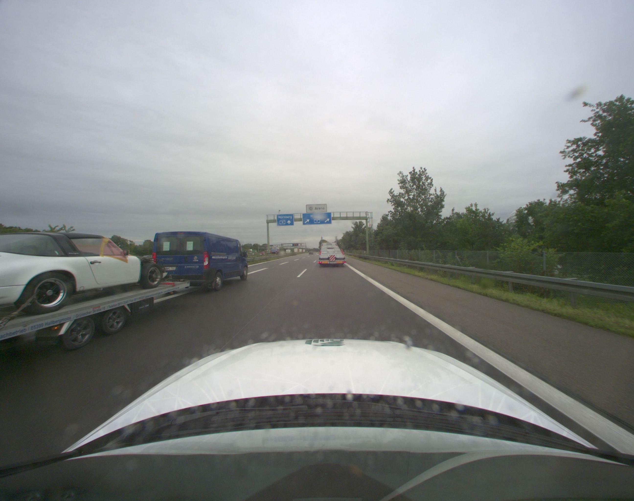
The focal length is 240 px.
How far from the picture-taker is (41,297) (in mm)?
3559

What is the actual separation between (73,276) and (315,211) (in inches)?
1626

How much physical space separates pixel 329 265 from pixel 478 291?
551 inches

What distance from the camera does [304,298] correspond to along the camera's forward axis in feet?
24.7

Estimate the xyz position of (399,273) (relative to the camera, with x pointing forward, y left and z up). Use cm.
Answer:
(1465, -482, -151)

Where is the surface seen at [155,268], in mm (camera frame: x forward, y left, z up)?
(7012, 4917, -561)

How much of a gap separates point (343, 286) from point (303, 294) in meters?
2.25

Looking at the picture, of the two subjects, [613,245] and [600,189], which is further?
[600,189]

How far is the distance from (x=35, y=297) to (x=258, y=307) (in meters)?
3.92

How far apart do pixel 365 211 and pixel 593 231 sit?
3346 centimetres

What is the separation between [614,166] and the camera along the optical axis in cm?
1174

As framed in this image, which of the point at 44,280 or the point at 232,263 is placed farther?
the point at 232,263

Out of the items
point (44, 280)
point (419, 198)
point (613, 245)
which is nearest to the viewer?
point (44, 280)

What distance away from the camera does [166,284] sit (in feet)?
23.0

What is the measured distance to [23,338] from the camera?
307 cm

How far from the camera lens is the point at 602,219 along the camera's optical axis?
10.1 m

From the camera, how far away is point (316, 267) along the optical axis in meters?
21.1

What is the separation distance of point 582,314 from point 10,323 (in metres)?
9.78

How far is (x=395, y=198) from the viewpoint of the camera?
90.3ft

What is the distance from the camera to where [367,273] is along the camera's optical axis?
15.1m

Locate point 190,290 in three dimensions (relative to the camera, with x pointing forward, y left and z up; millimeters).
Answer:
(7500, 4149, -1289)

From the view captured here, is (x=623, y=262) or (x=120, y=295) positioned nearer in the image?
(x=120, y=295)

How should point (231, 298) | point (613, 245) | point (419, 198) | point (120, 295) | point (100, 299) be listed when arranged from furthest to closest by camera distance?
point (419, 198), point (613, 245), point (231, 298), point (120, 295), point (100, 299)
